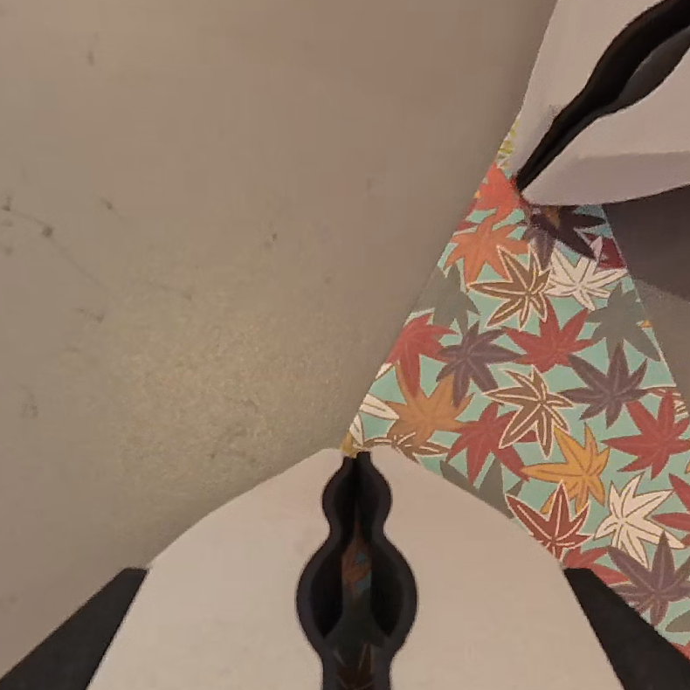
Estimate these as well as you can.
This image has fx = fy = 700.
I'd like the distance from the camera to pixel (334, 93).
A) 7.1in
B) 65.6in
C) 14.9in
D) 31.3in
A
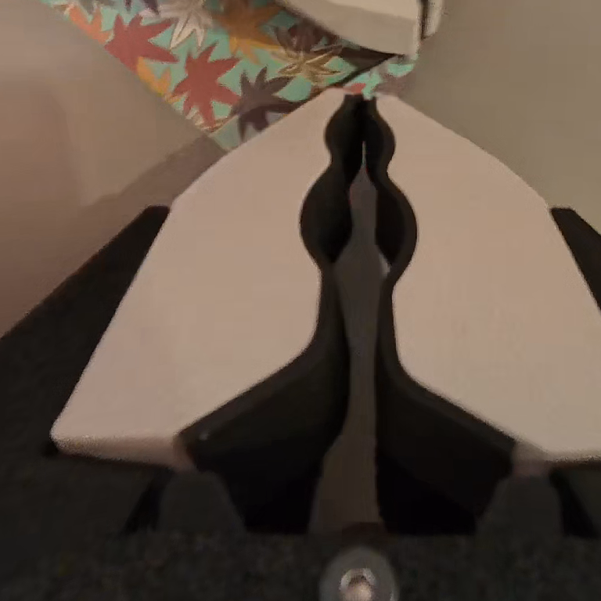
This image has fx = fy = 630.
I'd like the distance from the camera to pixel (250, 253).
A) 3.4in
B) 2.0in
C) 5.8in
A
